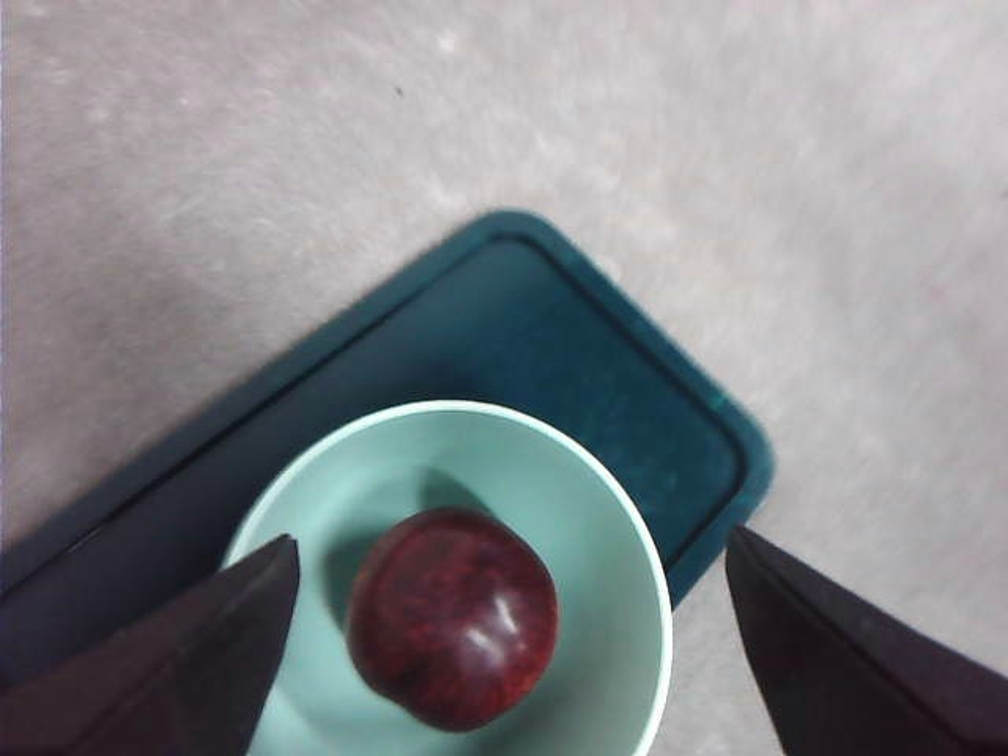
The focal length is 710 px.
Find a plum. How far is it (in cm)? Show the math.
Position in the image: (452, 616)
Opposite edges: (366, 560), (542, 674)
Apparent span = sqrt((542 - 366)^2 + (674 - 560)^2) = 210 px
True span ≈ 6.0 cm
Depth = focal length * true span / apparent span = 710 * 6.0 / 210 = 20.3 cm
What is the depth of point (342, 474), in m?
0.225
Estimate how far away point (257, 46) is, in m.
0.324
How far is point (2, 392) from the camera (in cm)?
24.5
